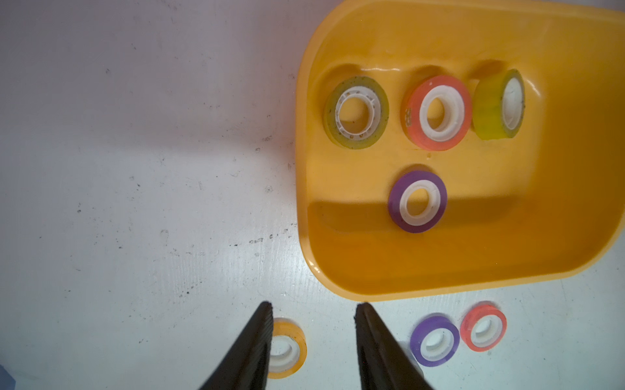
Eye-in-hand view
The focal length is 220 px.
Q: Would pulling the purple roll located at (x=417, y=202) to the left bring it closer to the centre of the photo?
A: yes
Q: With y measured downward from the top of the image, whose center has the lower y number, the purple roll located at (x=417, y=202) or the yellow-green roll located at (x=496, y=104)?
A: the yellow-green roll
